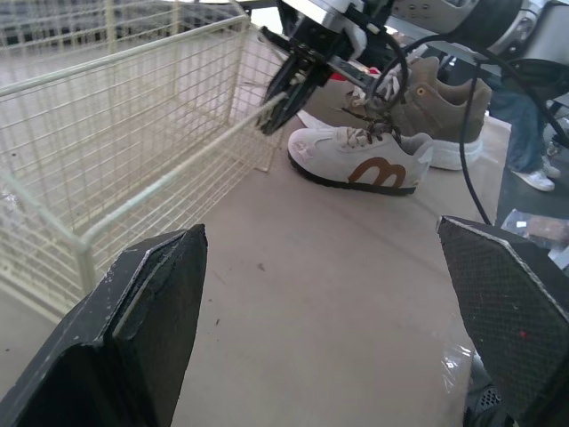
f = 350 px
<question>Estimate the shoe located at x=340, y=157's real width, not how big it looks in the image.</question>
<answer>6.6 centimeters</answer>
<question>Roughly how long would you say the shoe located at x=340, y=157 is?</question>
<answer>15.8 centimeters</answer>
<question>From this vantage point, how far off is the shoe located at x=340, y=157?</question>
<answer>38.2 centimeters</answer>
